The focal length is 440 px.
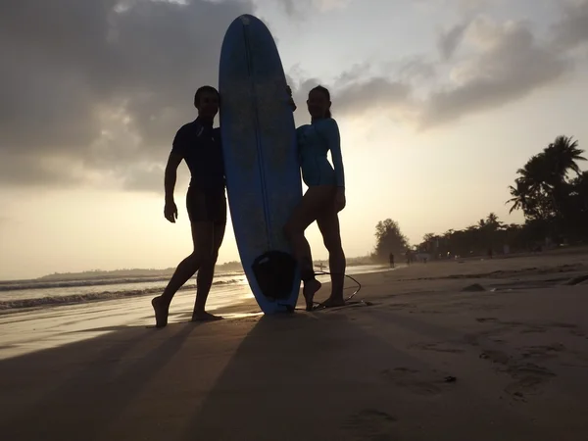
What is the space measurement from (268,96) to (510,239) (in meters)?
44.1

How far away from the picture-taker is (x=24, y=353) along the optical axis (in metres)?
2.14

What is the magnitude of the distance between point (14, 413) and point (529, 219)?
43.6 meters

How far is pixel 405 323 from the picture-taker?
80.7 inches

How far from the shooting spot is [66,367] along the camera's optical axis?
167 cm

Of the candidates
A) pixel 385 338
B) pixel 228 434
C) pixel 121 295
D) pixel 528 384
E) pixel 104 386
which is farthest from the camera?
pixel 121 295

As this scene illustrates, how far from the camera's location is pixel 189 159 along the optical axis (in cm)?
323

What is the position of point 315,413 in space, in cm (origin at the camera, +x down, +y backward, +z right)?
(43, -99, 5)

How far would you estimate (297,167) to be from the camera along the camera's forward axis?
354 cm

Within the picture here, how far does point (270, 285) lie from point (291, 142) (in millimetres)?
1152

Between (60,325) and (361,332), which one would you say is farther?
(60,325)

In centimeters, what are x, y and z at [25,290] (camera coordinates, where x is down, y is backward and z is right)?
(257, -1630, -982)

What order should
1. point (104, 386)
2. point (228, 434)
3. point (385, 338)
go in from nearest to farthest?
1. point (228, 434)
2. point (104, 386)
3. point (385, 338)

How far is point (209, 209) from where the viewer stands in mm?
3123

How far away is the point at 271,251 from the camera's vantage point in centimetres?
338

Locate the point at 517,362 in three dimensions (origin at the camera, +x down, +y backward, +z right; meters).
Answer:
(0.40, -1.27, 0.64)

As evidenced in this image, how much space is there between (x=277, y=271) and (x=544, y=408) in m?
2.45

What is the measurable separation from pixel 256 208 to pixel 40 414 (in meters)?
2.45

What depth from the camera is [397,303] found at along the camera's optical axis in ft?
10.1

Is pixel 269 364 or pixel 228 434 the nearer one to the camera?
pixel 228 434

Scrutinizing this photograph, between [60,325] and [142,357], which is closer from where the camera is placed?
[142,357]

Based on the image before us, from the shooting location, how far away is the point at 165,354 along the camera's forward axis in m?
1.77

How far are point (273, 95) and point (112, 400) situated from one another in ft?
9.50
